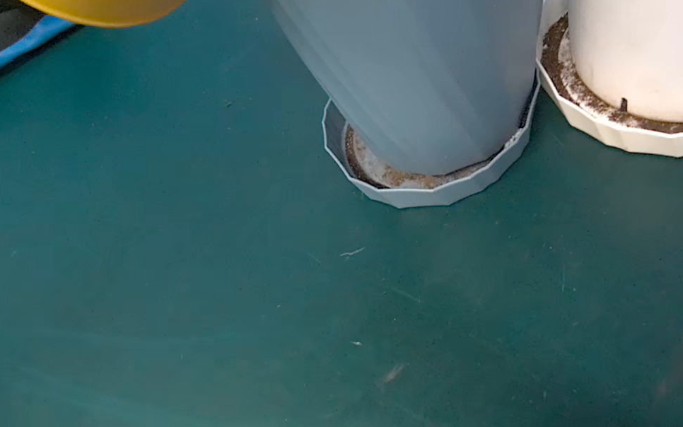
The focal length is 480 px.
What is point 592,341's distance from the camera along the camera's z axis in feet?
0.674

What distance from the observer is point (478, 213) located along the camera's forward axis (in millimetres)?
271

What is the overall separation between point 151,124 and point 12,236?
0.131m

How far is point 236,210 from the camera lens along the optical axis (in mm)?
348

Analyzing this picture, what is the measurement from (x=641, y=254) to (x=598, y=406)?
7.9cm

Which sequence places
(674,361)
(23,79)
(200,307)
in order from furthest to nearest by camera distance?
(23,79) > (200,307) > (674,361)

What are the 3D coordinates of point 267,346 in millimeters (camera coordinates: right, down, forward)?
(-40, 71, 277)

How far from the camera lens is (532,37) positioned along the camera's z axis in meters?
0.224

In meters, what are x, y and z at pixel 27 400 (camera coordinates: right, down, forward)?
(-0.186, 0.109, 0.322)

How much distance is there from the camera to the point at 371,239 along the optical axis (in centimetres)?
29.0

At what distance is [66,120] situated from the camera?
497mm

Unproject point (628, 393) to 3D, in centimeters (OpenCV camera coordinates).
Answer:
(12.8, 7.5, 18.7)

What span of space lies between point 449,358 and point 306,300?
0.094 metres

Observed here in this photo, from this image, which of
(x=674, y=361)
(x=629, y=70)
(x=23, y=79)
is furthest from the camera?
(x=23, y=79)

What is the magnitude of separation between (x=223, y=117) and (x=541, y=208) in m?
0.265

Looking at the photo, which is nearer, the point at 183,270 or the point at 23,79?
the point at 183,270

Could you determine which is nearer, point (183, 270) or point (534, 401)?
point (534, 401)

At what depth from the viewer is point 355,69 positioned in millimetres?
231

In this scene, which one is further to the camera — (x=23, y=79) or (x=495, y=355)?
(x=23, y=79)

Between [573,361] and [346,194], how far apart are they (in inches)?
6.76

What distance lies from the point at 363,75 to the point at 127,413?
0.218 metres

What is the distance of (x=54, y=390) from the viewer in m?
0.318

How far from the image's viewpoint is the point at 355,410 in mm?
234
